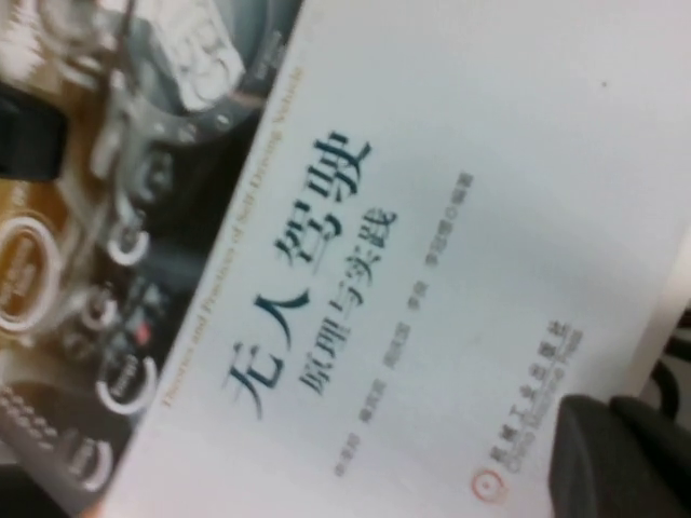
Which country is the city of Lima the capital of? Peru
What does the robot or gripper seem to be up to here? It seems to be reaching around a book, perhaps to pick it up.
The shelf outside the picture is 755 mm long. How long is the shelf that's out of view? 755 mm
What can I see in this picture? A white book with Chinese text, a dark and golden-brown printed surface, black gripper parts
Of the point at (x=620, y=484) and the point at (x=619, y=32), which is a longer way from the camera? The point at (x=619, y=32) is farther.
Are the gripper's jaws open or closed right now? The gripper looks open, with its dark jaws far apart.
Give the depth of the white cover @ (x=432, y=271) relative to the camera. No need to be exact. About 6in.
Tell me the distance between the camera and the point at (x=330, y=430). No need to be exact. 6in from the camera.
